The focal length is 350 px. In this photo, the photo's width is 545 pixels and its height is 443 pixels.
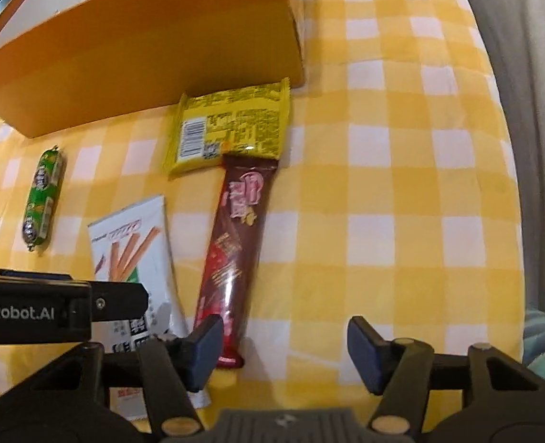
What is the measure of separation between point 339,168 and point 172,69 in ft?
0.45

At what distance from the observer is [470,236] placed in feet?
0.61

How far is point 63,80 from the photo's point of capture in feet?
0.76

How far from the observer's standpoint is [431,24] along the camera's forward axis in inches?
9.95

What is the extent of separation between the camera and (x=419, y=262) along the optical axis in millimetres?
187

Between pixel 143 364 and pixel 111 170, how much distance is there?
0.22m

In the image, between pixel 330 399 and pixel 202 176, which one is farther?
pixel 202 176

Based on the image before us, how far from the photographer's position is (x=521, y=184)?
1.262ft

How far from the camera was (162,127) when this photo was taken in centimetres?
26.2

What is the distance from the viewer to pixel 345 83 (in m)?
0.24

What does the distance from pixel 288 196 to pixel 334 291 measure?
64mm

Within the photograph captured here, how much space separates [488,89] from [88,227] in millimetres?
311

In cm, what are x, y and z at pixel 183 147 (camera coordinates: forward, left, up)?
(23.4, 6.1, 5.0)

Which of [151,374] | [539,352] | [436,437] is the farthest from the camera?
[539,352]

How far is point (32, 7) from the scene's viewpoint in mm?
281

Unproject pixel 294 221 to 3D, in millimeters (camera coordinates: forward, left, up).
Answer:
(211, -13, 0)

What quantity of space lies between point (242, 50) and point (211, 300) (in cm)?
15.8

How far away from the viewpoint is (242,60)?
0.23m

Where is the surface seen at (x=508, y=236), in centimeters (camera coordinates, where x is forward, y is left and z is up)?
(18.1, -14.0, -0.7)

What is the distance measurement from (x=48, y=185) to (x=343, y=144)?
23.2 cm

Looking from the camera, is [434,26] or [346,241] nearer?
[346,241]

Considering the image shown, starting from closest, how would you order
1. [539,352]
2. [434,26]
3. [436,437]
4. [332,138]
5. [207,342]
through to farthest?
[436,437] → [207,342] → [539,352] → [332,138] → [434,26]

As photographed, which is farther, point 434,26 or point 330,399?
point 434,26
